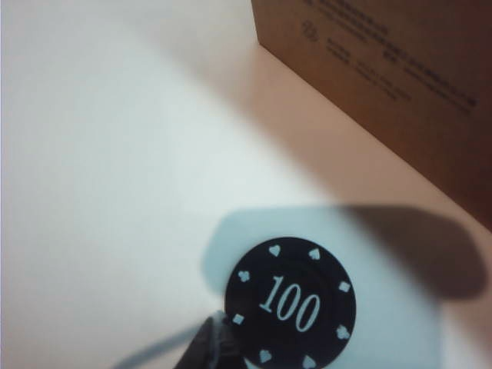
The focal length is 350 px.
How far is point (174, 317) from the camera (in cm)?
10.8
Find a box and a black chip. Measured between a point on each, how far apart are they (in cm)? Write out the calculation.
Box: pixel (403, 65), depth ≈ 8.2 cm
Black chip: pixel (290, 297), depth ≈ 10.3 cm
Gap in the image plane ≈ 6.6 cm
Depth gap = 10.3 − 8.2 = 2.1 cm
Distance = √(gap in the image plane² + depth gap²) = √(6.6² + 2.1²) = 6.9 cm
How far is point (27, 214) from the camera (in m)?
0.130
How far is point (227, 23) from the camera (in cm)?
14.3
